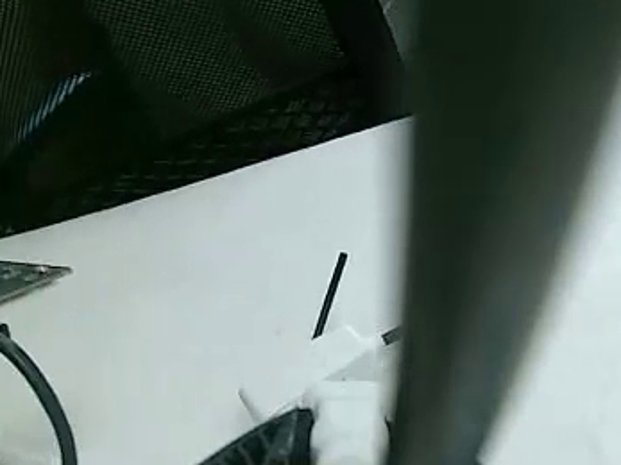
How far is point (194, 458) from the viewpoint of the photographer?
0.303m

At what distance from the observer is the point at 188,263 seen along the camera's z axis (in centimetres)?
40.0

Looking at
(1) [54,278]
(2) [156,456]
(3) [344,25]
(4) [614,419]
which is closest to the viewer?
(4) [614,419]

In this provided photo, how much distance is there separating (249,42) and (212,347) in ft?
1.207

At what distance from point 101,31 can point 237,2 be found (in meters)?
0.110

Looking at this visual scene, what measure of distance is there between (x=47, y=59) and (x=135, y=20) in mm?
84

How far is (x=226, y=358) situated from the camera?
1.111 ft

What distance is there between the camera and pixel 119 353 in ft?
1.202

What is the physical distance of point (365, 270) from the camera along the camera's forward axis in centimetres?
35.0

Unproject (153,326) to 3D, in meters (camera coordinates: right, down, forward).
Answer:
(-0.071, 0.043, 0.373)

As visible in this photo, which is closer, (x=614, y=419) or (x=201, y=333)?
(x=614, y=419)

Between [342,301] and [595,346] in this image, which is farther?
[342,301]

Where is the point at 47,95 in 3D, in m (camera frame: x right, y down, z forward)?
(-0.216, -0.111, 0.707)

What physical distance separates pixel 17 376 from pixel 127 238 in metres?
0.093

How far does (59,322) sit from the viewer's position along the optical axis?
39.9 centimetres

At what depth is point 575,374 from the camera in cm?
27.1

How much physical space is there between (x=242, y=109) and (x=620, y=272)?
1.511 ft

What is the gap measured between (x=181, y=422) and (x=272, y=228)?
11.5 centimetres

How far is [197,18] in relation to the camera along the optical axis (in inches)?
25.36

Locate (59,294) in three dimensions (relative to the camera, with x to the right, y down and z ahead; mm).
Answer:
(-125, 32, 418)

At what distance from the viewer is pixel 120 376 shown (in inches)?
13.93

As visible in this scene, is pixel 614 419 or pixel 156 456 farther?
pixel 156 456

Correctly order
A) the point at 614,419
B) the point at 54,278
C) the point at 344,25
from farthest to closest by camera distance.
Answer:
the point at 344,25 → the point at 54,278 → the point at 614,419
